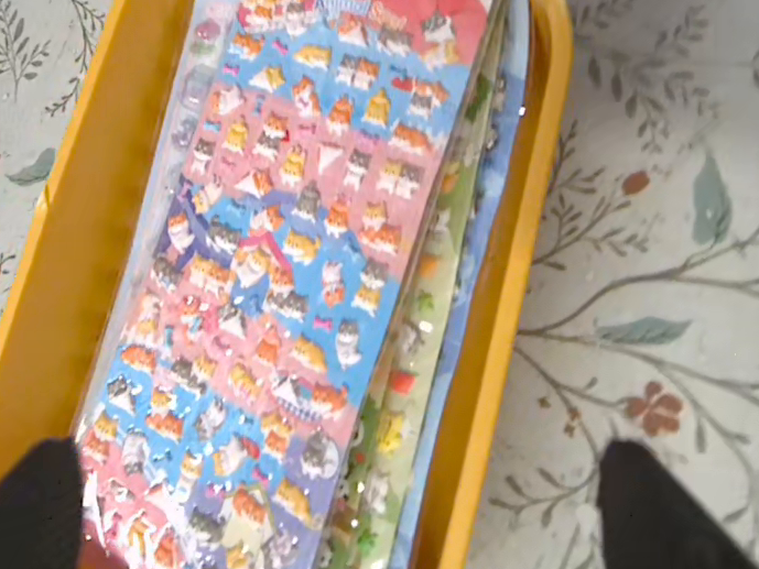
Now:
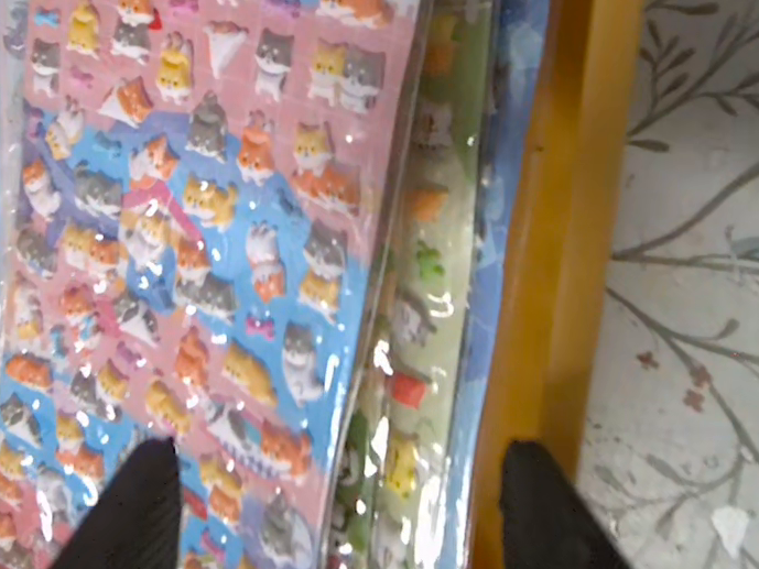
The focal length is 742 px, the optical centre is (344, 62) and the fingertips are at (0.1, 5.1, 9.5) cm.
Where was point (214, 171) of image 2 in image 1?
[307, 227]
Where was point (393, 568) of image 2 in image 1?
[378, 502]
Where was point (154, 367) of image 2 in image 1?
[239, 353]
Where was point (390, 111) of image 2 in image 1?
[423, 199]
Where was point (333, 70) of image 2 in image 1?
[394, 173]
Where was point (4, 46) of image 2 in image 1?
[172, 142]
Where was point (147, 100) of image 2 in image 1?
[271, 181]
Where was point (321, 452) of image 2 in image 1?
[354, 397]
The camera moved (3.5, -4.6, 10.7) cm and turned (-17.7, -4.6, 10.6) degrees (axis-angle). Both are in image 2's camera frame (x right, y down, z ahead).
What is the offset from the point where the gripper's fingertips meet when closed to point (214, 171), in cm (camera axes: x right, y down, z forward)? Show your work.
In image 1: (307, 227)
Lens distortion: small
Corrected for the turn = (307, 227) rotated by (17.7, 4.6, -10.6) degrees = (376, -5)
Shift in y = -5 − 171 = -176 px
Pixels from centre = -5 − 62 = -67 px
Depth = (focal length × move down − pixels from centre × move ahead) / shift = (742 × (-4.6) − (-67) × 10.7) / (-176) = (-3413.2 − (-716.9)) / (-176) = -2696.3 / (-176) = 15.3 cm
Right of the camera = (x − centre x) × depth / focal length = (214 − 344) × 15.3 / 742 = -2.7 cm
Down from the camera = (y − centre y) × depth / focal length = (171 − 62) × 15.3 / 742 = 2.2 cm
From the fingertips = (right, down, depth) − fingertips = (-2.7, 2.2, 15.3) − (0.1, 5.1, 9.5) = (-2.8, -2.9, 5.8) cm
Between the fingers? no
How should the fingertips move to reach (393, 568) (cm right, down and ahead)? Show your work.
In image 1: (378, 502)
Lens distortion: small
Corrected for the turn = (378, 502) rotated by (17.7, 4.6, -10.6) degrees = (483, 220)
Shift in y = 220 − 568 = -348 px
Pixels from centre = 220 − 62 = 158 px
Depth = (focal length × move down − pixels from centre × move ahead) / shift = (742 × (-4.6) − 158 × 10.7) / (-348) = (-3413.2 − 1690.6) / (-348) = -5103.8 / (-348) = 14.7 cm
Right of the camera ≈ 1.0 cm
Down from the camera ≈ 9.4 cm
From the fingertips = (right, down, depth) − fingertips = (1.0, 9.4, 14.7) − (0.1, 5.1, 9.5) = (0.9, 4.3, 5.2) cm
Between the fingers? no
